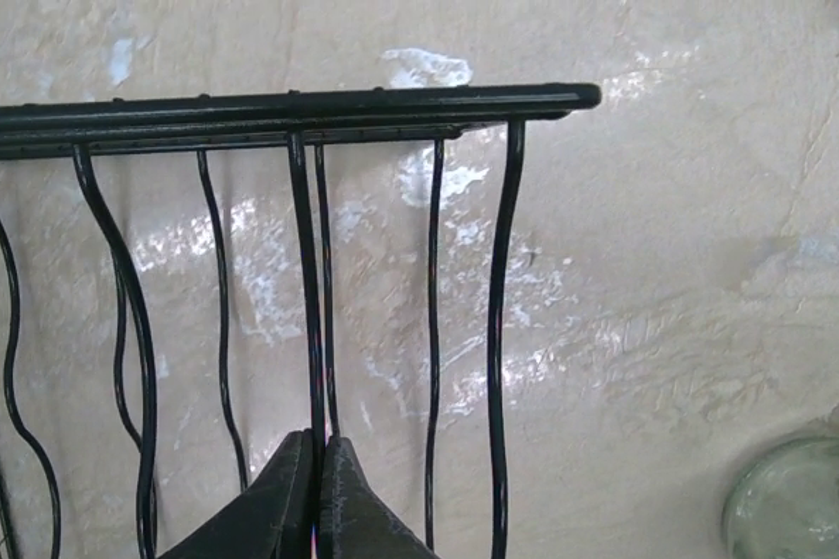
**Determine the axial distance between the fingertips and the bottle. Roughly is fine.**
About 4cm, forward only.

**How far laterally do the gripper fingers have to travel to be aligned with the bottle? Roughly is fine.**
It comes to 23cm to the right.

